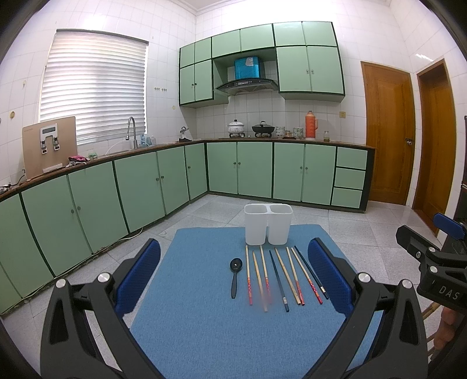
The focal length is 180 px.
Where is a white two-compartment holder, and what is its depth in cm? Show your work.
Position in the image: (260, 216)
Edge pixels: (245, 224), (290, 223)
Size in pixels = √((290 - 245)² + (224 - 223)²) = 45 px
Actual size ≈ 14.2 cm
Depth = focal length × actual size / size in pixels = 180 × 14.2 / 45 = 56.8 cm
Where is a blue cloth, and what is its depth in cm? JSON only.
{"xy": [195, 332], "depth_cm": 27.2}
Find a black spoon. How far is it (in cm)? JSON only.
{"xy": [235, 263], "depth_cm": 46.9}
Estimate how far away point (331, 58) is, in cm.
140.5
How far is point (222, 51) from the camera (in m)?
1.904
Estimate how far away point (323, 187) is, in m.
1.869
